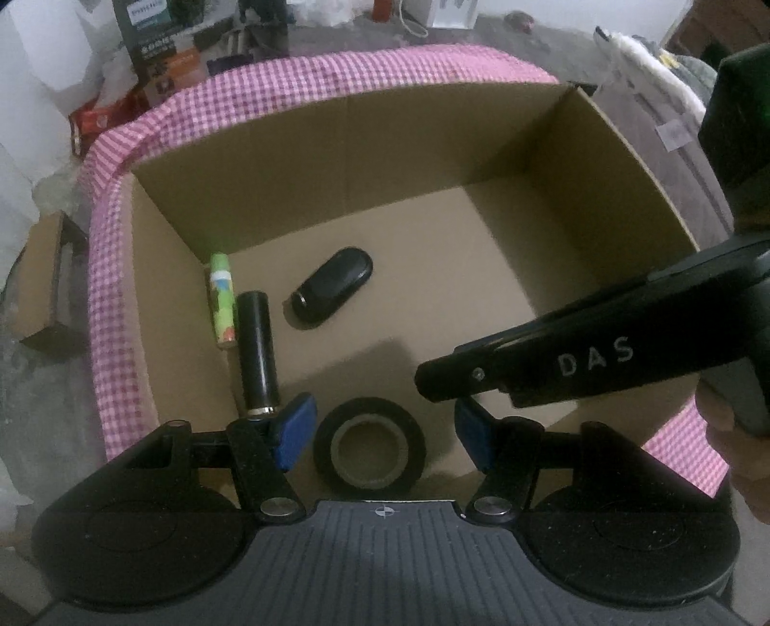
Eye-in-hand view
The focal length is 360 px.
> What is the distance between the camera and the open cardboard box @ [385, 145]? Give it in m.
0.21
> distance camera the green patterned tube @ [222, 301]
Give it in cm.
22
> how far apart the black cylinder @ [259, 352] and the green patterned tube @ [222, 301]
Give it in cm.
4
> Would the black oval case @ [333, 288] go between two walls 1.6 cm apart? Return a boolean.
False
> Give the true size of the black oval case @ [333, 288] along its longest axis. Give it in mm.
63
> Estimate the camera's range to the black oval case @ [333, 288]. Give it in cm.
23
